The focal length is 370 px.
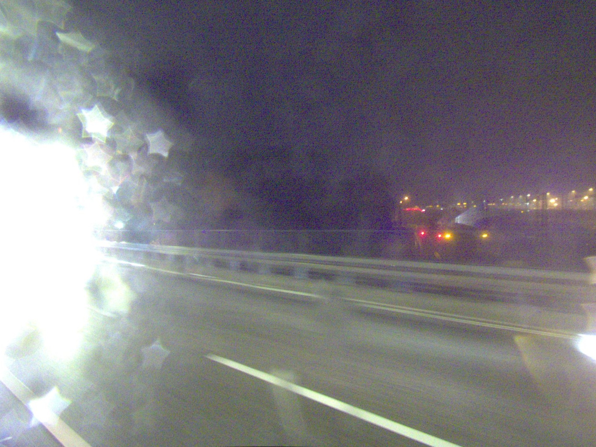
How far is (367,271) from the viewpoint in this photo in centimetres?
780

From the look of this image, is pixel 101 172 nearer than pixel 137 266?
No

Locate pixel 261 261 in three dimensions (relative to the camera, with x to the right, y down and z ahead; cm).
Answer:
(-97, 98, 975)

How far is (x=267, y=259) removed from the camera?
9.63 m

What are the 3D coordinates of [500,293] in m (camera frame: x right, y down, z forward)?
(3.62, 1.22, 7.00)

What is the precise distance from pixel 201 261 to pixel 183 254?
3.64 feet

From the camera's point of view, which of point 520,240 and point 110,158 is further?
point 110,158

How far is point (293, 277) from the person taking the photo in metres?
9.29

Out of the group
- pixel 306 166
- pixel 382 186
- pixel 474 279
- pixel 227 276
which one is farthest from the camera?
pixel 382 186

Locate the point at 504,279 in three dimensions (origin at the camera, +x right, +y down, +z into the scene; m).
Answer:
(3.27, 0.87, 6.20)

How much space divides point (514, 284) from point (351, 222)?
138ft

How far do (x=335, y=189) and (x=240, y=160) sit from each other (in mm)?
18341

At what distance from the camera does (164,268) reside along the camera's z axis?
12519mm

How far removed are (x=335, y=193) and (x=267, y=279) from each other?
5880 cm

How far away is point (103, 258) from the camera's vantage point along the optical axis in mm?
17400

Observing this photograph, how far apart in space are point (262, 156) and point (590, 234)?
62706mm

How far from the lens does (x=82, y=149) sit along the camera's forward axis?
49842 millimetres

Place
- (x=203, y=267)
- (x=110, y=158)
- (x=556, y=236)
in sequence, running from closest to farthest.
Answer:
(x=556, y=236) → (x=203, y=267) → (x=110, y=158)

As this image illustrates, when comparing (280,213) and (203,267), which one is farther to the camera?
(280,213)

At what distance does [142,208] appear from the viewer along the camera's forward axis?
31.1 meters

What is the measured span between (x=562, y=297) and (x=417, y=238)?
392 cm

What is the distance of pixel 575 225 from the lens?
7.98 meters

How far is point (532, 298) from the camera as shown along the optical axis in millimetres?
6596
